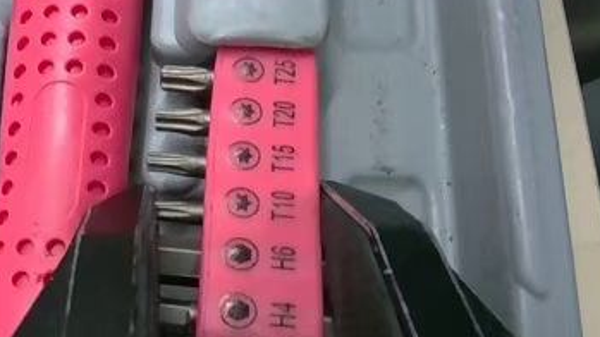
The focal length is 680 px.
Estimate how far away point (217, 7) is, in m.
0.10
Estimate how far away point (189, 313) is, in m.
0.09
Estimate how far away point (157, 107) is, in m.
0.11
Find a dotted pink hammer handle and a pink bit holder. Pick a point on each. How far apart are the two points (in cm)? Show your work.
Dotted pink hammer handle: at (59, 104), depth ≈ 9.8 cm
Pink bit holder: at (260, 210), depth ≈ 9.5 cm
Offset in the image plane ≈ 3.3 cm
Depth offset = 9.8 − 9.5 = 0.3 cm
Distance = √(offset in the image plane² + depth offset²) = √(3.3² + 0.3²) = 3.3 cm
